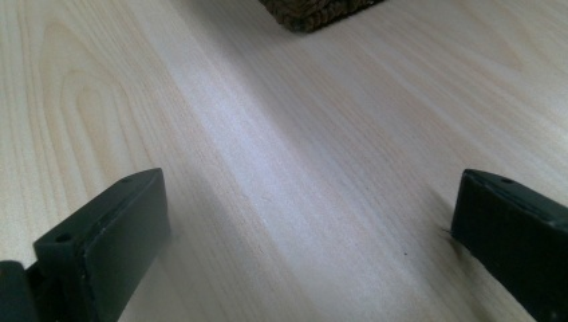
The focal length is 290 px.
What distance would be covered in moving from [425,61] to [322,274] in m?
0.113

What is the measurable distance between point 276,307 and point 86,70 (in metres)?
0.141

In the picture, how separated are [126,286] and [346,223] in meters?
0.071

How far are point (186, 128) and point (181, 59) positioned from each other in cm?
4.2

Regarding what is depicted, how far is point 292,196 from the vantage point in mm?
111

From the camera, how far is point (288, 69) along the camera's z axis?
141 millimetres

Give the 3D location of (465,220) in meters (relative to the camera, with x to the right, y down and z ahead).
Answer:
(0.051, 0.017, 0.081)

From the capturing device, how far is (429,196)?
0.109 metres

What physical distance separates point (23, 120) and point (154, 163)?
0.067 meters

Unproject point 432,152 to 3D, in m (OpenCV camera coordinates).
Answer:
(0.061, -0.003, 0.118)

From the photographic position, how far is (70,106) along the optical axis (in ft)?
0.434

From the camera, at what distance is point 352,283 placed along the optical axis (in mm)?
96

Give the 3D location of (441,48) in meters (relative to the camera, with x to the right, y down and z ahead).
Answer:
(0.079, -0.056, 0.145)

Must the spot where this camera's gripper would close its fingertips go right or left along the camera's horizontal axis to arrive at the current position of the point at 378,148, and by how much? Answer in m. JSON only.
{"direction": "right", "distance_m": 0.030}

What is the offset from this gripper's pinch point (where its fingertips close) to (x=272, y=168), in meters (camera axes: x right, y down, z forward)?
(-0.013, -0.003, 0.004)

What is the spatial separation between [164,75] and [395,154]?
0.113 m

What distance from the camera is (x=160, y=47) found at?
0.490 ft

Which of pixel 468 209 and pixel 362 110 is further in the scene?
pixel 362 110

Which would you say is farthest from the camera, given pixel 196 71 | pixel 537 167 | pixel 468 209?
pixel 196 71

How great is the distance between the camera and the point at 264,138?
0.123 meters

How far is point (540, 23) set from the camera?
0.497ft

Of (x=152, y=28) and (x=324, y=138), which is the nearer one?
(x=324, y=138)

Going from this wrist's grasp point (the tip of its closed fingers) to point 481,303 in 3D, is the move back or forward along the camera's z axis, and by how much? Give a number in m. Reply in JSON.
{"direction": "back", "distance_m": 0.025}

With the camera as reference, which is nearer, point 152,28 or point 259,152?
point 259,152

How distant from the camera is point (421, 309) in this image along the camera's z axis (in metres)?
0.092

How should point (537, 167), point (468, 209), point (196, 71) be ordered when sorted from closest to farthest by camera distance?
point (468, 209) < point (537, 167) < point (196, 71)

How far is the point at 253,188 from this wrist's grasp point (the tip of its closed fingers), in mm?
21
